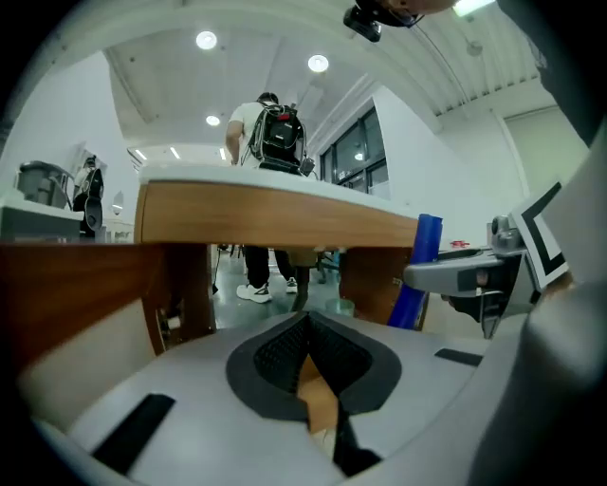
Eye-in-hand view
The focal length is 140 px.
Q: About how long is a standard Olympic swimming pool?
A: A standard Olympic swimming pool is 50 metres long.
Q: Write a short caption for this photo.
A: A wide-angle view past a gripper's dark jaws shows a bright white room with someone standing behind a table.
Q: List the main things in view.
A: Table, person, backpack, dark gripper jaws, blue cylindrical object, windows, ceiling lights
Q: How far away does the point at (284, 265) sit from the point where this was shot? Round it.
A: Around 1.00 m
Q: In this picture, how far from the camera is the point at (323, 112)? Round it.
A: Around 4.10 m
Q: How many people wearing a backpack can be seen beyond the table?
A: There is one person wearing a backpack.
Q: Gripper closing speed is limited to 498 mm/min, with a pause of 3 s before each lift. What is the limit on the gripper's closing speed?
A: 498 mm/min
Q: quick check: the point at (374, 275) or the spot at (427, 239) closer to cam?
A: The spot at (427, 239)
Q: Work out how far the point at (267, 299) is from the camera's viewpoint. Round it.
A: Around 0.79 m
